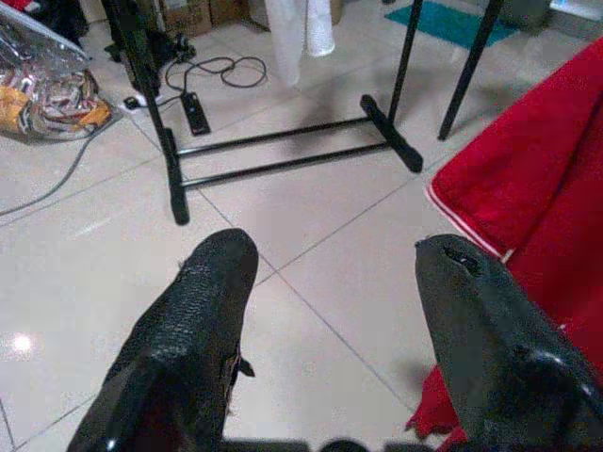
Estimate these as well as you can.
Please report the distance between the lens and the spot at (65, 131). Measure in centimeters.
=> 116.9 centimeters
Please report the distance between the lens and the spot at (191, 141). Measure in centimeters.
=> 121.7 centimeters
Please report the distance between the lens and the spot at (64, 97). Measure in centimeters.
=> 113.6 centimeters
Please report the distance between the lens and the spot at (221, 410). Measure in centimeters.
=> 7.1 centimeters
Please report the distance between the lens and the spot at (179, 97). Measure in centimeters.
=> 135.9 centimeters
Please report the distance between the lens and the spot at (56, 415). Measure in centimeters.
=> 68.8 centimeters
